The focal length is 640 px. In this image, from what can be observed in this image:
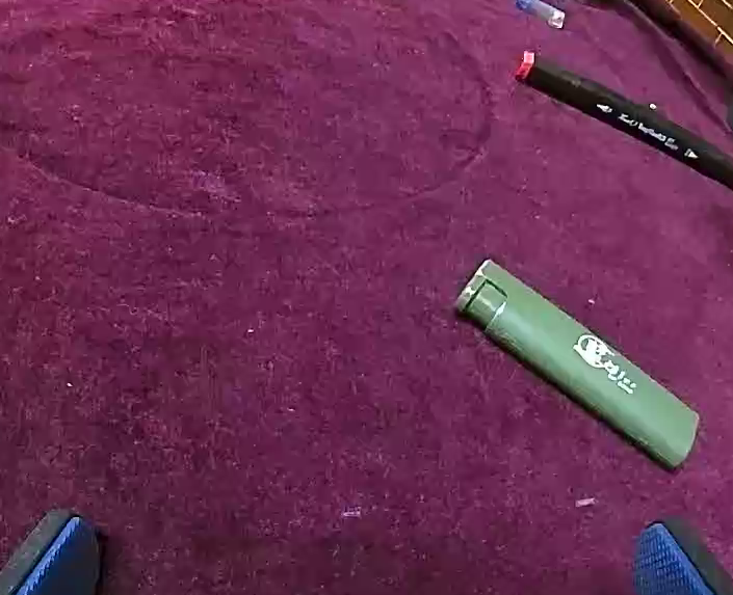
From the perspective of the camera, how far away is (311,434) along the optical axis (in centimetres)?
14.0

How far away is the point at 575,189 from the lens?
9.62 inches

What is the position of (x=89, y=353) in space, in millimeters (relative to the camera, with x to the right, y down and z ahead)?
(-62, 12, 135)

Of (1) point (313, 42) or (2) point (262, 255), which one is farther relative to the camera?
(1) point (313, 42)

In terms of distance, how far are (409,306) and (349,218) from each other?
0.114 ft

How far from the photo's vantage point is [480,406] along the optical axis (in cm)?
16.0

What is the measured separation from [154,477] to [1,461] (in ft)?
0.108

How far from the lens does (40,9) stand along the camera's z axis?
0.221m

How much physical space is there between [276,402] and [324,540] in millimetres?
34

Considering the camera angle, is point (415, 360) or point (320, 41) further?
point (320, 41)

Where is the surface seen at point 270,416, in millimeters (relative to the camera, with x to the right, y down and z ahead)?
(-21, 26, 139)

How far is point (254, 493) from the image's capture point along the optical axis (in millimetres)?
126

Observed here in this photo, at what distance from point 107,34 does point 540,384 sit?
201 millimetres

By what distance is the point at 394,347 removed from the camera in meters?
0.163

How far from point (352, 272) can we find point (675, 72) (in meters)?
0.338

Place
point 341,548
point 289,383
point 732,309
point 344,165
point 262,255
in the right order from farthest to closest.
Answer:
1. point 732,309
2. point 344,165
3. point 262,255
4. point 289,383
5. point 341,548

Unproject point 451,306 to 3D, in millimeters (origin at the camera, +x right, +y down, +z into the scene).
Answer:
(24, 3, 179)

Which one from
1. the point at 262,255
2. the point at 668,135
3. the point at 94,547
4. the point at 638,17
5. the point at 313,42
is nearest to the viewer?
the point at 94,547

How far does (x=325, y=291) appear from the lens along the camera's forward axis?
6.64 inches

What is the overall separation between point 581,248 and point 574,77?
0.117m

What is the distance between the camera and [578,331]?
0.172 meters

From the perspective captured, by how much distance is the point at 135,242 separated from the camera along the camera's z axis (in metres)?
0.159

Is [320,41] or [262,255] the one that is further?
[320,41]
